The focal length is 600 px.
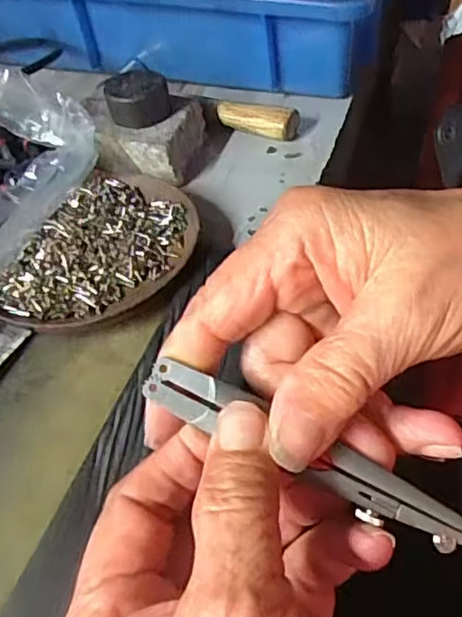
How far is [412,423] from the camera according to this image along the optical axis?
7.09 inches

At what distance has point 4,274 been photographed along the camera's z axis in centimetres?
30.8

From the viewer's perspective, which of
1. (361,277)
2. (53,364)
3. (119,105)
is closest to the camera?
(361,277)

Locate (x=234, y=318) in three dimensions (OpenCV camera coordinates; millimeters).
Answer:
(1, 3, 178)

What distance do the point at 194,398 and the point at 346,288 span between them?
0.180ft

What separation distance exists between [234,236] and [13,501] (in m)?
0.168

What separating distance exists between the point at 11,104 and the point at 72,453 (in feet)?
0.723

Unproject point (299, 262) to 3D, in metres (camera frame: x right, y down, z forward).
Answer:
(0.020, -0.013, 0.171)

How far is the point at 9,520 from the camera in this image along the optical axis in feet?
0.796

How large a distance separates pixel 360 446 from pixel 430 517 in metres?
0.026

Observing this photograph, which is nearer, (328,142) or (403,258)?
(403,258)

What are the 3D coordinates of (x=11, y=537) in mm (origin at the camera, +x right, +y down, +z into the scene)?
(-80, 83, 238)

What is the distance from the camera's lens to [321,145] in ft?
1.267

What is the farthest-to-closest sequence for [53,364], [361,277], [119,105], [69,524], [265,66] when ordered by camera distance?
1. [265,66]
2. [119,105]
3. [53,364]
4. [69,524]
5. [361,277]

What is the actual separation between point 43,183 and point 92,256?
65mm

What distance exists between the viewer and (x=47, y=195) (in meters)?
0.339

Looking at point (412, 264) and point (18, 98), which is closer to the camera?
point (412, 264)

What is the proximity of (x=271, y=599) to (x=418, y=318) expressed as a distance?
0.078 meters

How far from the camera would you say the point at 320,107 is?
421mm

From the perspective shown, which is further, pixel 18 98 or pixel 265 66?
pixel 265 66

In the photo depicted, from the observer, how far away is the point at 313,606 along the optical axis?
178mm

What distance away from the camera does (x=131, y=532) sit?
16.4 centimetres

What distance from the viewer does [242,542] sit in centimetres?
14.3
